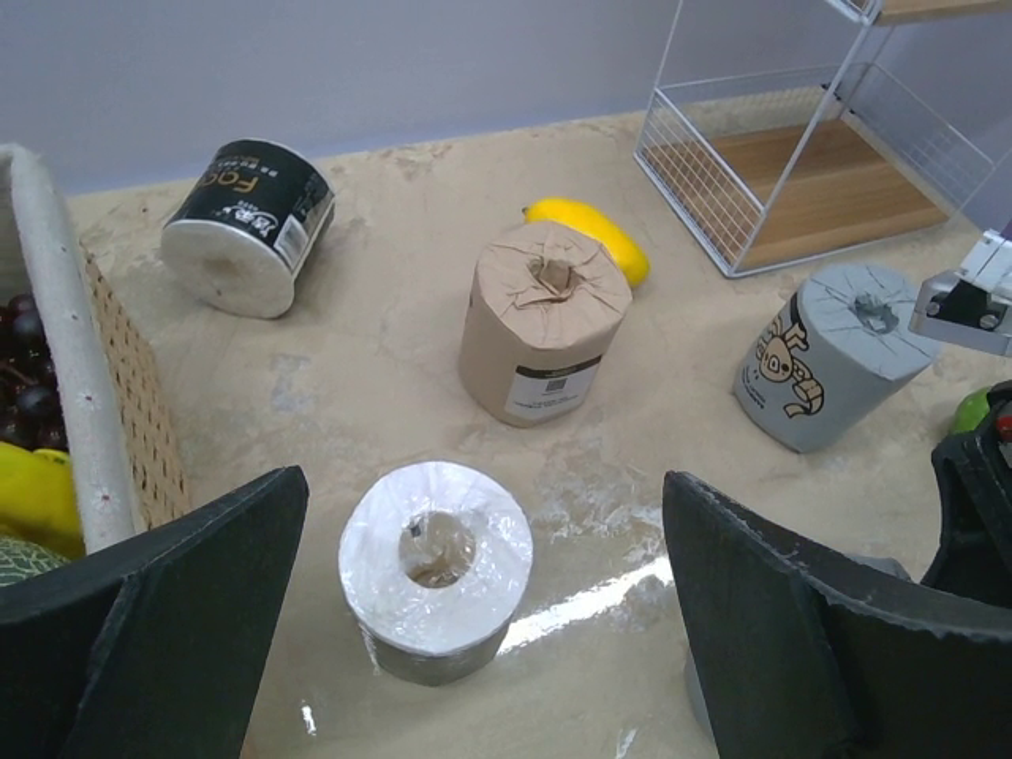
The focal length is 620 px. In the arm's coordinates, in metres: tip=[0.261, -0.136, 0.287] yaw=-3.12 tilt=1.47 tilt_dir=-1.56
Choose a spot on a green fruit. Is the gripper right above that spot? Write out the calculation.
Green fruit: pixel (26, 560)
Spot straight below the gripper: (460, 653)
Error right in the image ≈ -0.156 m
Error up in the image ≈ 0.010 m
Image right, in the arm's axes = (cos(yaw), sin(yaw)) = (cos(-3.12), sin(-3.12)) = (-1.000, -0.022)
Image up, in the arm's axes = (-sin(yaw), cos(yaw)) = (0.022, -1.000)
Move = error right * image right + error up * image up = -0.156 * (-1.000, -0.022) + 0.010 * (0.022, -1.000) = (0.156, -0.007) m
New position = tip + move = (0.261, -0.136) + (0.156, -0.007) = (0.417, -0.143) m
Length of the move = sqrt(0.156^2 + (-0.007)^2) = 0.156 m
Lined up (within 0.02 m)? 0.156 >= 0.02, so no
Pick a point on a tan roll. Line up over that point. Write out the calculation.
Tan roll: pixel (549, 293)
Spot straight below the gripper: (460, 653)
Error right in the image ≈ 0.049 m
Error up in the image ≈ 0.221 m
Image right, in the arm's axes = (cos(yaw), sin(yaw)) = (cos(-3.12), sin(-3.12)) = (-1.000, -0.022)
Image up, in the arm's axes = (-sin(yaw), cos(yaw)) = (0.022, -1.000)
Move = error right * image right + error up * image up = 0.049 * (-1.000, -0.022) + 0.221 * (0.022, -1.000) = (-0.044, -0.222) m
New position = tip + move = (0.261, -0.136) + (-0.044, -0.222) = (0.217, -0.358) m
Length of the move = sqrt((-0.044)^2 + (-0.222)^2) = 0.226 m
Lined up before the move (within 0.02 m)? 0.226 >= 0.02, so no
